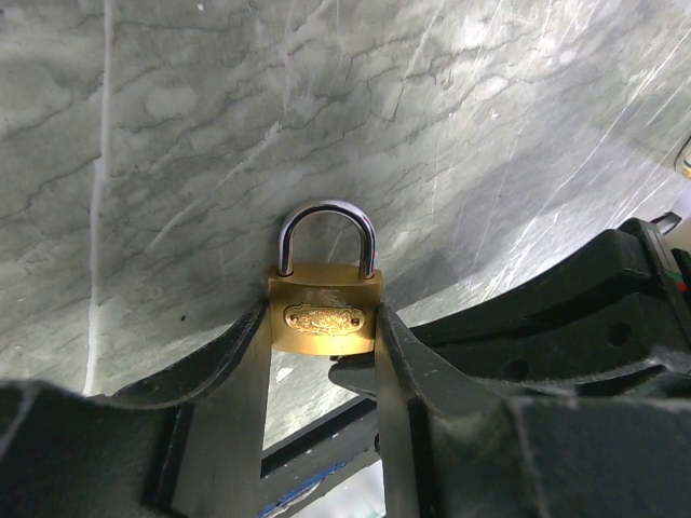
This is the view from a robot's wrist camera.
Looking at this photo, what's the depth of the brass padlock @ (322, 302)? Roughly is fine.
Roughly 14 cm.
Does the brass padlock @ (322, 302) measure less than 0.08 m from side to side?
Yes.
